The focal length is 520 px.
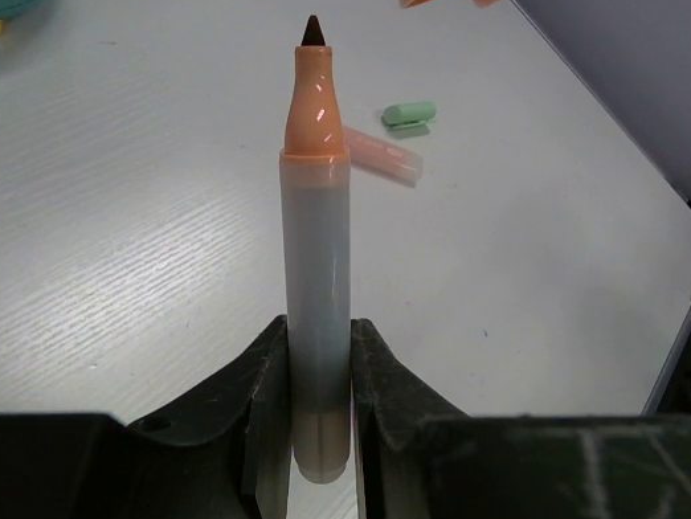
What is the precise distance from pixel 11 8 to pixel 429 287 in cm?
30.3

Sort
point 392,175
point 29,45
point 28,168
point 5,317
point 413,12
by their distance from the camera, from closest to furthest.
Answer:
point 5,317
point 28,168
point 29,45
point 392,175
point 413,12

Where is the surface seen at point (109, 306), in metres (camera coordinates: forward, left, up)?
(0.265, 0.122, -0.024)

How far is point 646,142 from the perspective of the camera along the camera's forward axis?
0.628 metres

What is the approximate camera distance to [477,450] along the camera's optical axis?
33 mm

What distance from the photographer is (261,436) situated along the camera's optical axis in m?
0.065

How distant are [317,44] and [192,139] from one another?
24.7 cm

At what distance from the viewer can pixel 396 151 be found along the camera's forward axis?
0.391m

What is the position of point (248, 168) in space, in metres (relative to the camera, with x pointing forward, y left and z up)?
(0.340, 0.064, 0.059)

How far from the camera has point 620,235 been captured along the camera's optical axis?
19.57 inches

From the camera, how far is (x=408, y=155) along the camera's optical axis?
1.294 ft

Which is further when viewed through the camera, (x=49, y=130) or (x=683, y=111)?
(x=683, y=111)

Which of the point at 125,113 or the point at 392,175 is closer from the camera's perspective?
the point at 125,113

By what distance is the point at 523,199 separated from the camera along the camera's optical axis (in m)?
0.454

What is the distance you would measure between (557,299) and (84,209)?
0.349m

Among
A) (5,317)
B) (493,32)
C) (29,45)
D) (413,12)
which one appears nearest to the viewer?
(5,317)

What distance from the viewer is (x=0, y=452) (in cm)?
3.3

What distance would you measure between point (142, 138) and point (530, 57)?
1.416 feet

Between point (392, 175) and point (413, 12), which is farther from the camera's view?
point (413, 12)

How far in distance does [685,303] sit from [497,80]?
11.21 inches

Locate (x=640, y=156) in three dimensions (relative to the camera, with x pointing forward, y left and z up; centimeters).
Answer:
(57.8, -33.0, 11.5)

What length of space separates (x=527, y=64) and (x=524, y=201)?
0.191 metres

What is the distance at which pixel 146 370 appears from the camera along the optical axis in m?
0.260
